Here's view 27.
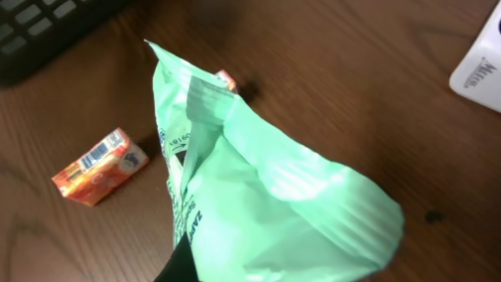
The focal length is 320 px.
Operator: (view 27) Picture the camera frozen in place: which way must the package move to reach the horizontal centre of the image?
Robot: right
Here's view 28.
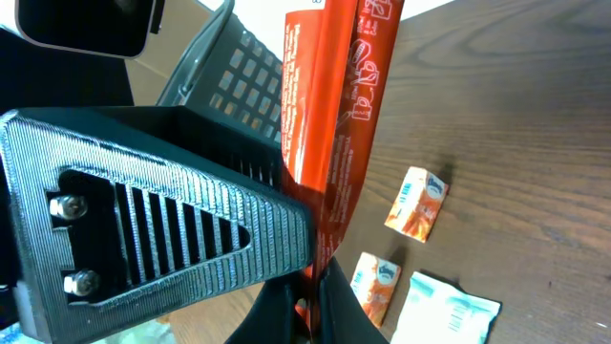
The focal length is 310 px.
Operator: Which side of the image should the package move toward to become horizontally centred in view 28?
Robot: left
